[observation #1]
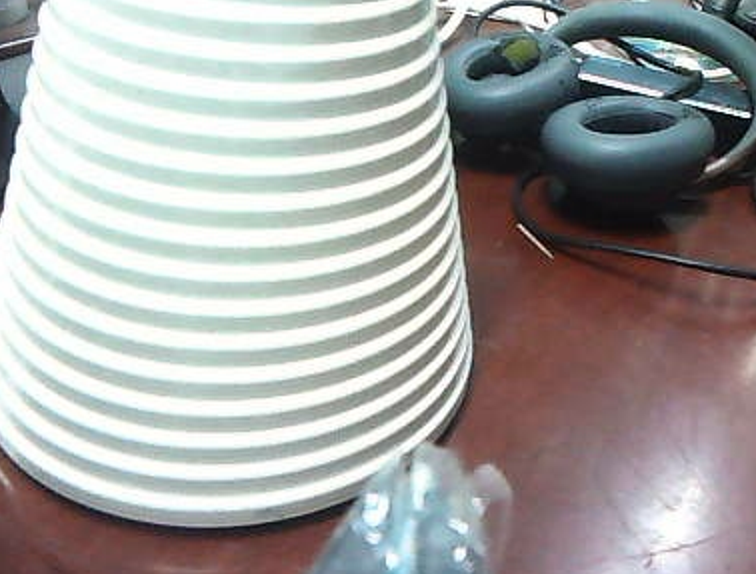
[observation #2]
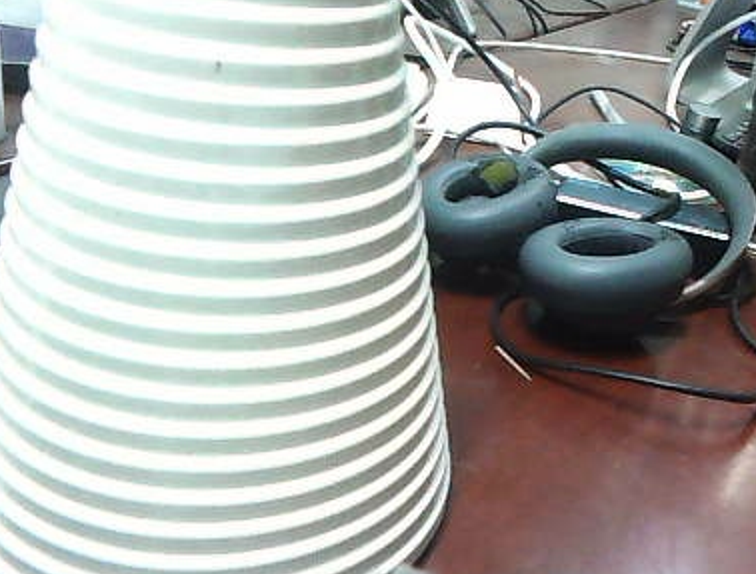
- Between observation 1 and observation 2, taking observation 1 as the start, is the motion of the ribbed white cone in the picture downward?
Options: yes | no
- yes
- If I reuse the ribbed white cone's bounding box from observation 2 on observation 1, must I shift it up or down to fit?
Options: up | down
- up
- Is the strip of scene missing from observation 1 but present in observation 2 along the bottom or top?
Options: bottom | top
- top
